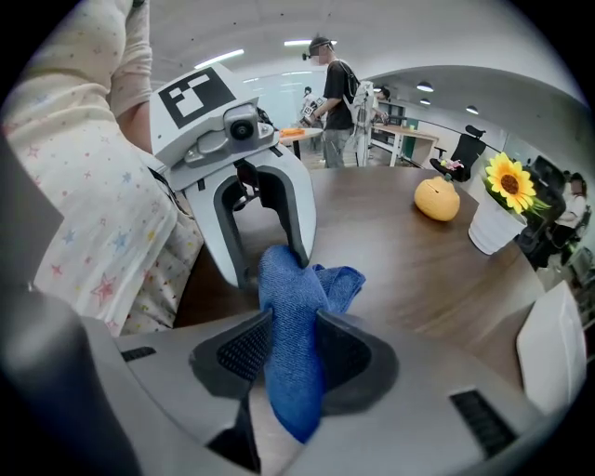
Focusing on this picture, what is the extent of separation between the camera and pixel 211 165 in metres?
0.10

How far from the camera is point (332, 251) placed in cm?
20.0

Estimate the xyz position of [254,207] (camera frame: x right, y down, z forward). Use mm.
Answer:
(-96, -77, 304)

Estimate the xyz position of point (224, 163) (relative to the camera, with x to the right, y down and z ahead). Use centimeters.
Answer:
(-6.2, -6.7, 10.3)

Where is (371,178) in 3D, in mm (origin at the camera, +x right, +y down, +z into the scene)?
(212, -179, 353)

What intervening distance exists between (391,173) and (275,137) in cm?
44.4

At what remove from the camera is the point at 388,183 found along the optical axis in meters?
0.33

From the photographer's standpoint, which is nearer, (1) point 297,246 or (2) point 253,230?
(1) point 297,246

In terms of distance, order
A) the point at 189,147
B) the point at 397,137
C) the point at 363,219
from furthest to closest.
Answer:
the point at 397,137, the point at 363,219, the point at 189,147

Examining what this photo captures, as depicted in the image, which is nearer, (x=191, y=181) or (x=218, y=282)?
(x=191, y=181)

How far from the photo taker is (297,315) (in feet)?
0.36

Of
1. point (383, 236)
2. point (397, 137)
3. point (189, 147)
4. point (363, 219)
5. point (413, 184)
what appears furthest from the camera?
point (397, 137)

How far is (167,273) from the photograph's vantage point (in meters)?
0.13

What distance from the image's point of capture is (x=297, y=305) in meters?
0.11

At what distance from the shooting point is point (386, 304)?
0.14 meters

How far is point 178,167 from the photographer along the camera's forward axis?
94 mm

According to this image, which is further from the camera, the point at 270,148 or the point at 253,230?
the point at 253,230

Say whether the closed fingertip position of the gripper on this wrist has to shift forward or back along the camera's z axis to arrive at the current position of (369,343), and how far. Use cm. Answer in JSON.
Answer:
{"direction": "back", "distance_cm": 5.5}

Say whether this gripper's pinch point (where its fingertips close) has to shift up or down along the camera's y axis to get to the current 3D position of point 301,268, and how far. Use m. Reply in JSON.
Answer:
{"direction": "up", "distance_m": 0.031}

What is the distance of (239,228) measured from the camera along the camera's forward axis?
25.9 cm

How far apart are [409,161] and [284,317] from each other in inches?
143.16

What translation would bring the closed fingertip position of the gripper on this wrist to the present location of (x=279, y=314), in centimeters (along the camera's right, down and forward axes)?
(-0.8, 0.9, 0.4)

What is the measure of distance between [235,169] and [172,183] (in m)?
0.06

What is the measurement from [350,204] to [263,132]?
0.22m

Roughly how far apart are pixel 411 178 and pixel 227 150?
0.52 m

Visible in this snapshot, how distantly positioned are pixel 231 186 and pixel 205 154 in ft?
0.11

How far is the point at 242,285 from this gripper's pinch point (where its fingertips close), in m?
0.04
